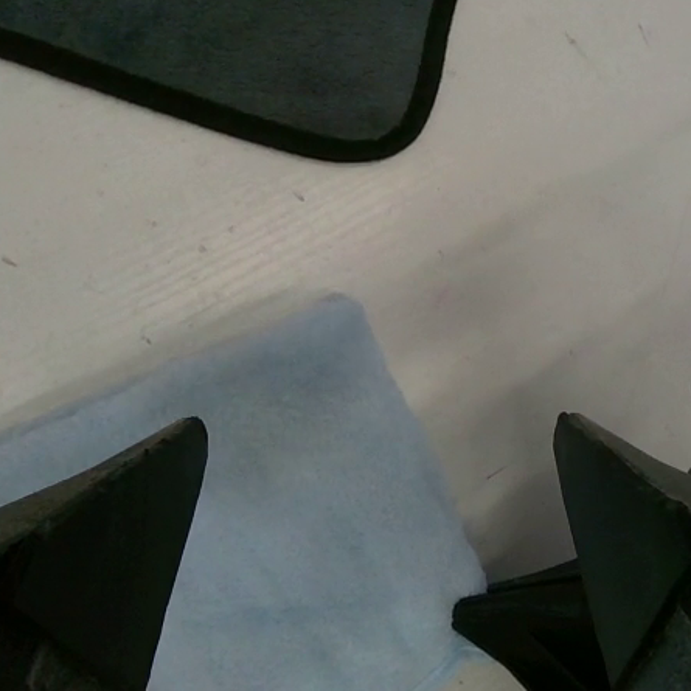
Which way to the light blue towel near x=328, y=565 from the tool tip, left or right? left
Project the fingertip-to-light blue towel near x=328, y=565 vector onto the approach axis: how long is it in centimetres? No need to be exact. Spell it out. one centimetre
